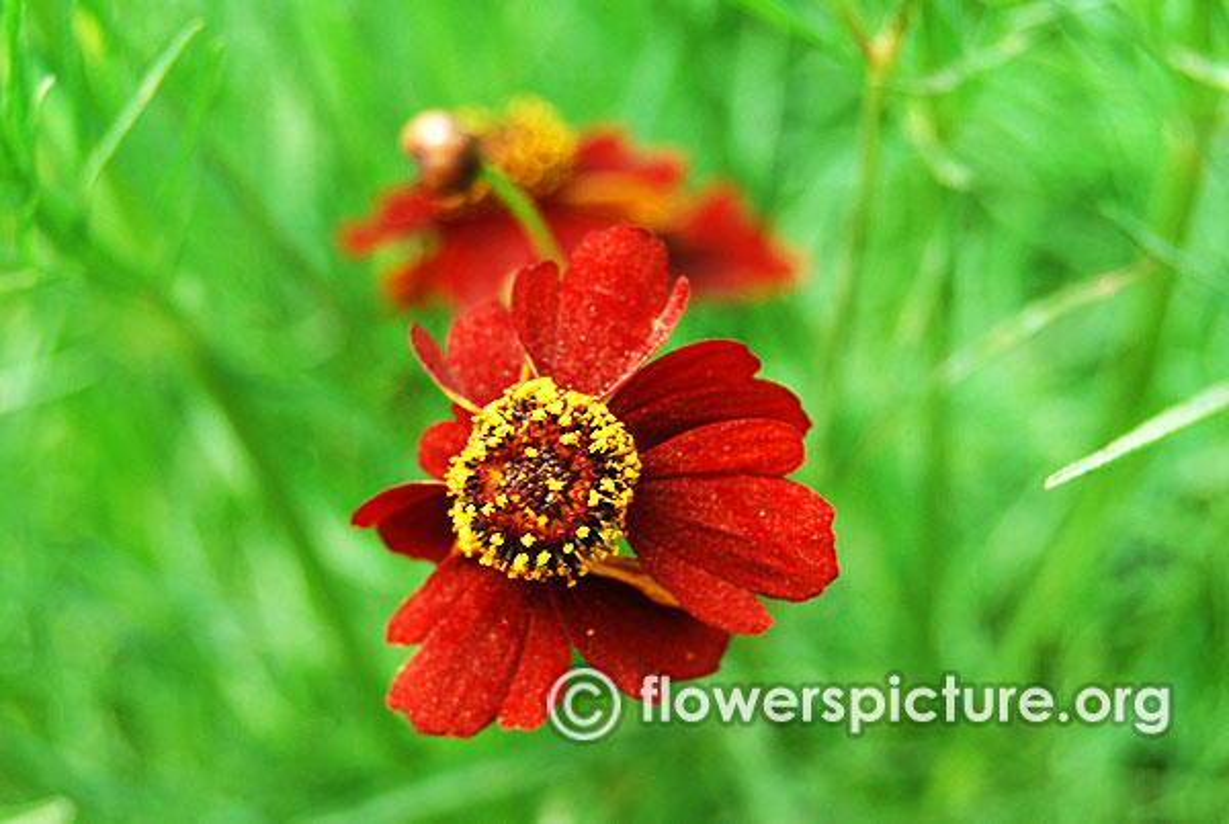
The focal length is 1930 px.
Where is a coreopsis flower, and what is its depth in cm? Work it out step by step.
Position in the image: (590, 492)
Opposite edges: (455, 734), (685, 279)
Apparent span = √((685 - 455)² + (734 - 279)²) = 510 px
True span ≈ 2.8 cm
Depth = focal length × true span / apparent span = 1930 × 2.8 / 510 = 10.6 cm
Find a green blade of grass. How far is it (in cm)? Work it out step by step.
Position in the image: (138, 105)
Opposite edges: (82, 193), (197, 19)
Apparent span = √((197 - 82)² + (193 - 19)²) = 209 px
True span ≈ 1.3 cm
Depth = focal length × true span / apparent span = 1930 × 1.3 / 209 = 12.0 cm
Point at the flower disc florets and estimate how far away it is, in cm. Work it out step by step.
Position in the image: (543, 482)
Opposite edges: (504, 570), (582, 394)
Apparent span = √((582 - 504)² + (570 - 394)²) = 193 px
True span ≈ 1.1 cm
Depth = focal length × true span / apparent span = 1930 × 1.1 / 193 = 11.0 cm
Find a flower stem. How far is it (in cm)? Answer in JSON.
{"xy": [523, 214], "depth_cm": 13.1}
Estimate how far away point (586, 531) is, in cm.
10.6
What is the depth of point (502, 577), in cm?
10.8
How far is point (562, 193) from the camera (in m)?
0.167
